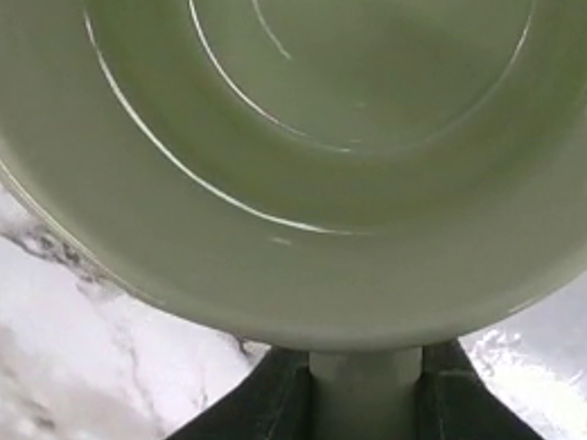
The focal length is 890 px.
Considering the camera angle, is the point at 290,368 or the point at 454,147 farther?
the point at 454,147

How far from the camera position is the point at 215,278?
0.375 ft

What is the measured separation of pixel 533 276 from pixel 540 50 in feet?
0.161

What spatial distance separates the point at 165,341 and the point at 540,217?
0.130 metres

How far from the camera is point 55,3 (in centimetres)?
11.6

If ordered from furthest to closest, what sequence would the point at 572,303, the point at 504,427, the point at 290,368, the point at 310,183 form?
the point at 572,303 → the point at 310,183 → the point at 290,368 → the point at 504,427

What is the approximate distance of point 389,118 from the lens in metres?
0.147

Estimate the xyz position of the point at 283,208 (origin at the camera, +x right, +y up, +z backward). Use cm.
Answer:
(-0.1, 0.2, -13.3)

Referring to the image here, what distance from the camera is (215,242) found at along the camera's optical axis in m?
0.121

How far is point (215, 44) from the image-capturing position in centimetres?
14.5

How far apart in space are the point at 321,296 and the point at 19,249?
0.410 ft

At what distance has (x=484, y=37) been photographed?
143 mm

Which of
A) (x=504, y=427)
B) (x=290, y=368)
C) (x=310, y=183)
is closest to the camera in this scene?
(x=504, y=427)

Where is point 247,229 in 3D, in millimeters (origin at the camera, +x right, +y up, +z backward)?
(-6, -1, -127)

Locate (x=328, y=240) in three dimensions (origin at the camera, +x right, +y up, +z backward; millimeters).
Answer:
(5, -3, -127)

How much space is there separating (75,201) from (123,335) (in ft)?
0.382

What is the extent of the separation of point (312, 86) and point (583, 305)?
0.311 feet

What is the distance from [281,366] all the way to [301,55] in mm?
55

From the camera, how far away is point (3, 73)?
0.108 m

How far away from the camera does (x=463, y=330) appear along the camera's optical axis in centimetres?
10.6

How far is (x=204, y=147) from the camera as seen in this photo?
0.137m

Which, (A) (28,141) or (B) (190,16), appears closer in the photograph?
(A) (28,141)

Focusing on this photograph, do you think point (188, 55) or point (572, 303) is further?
point (572, 303)
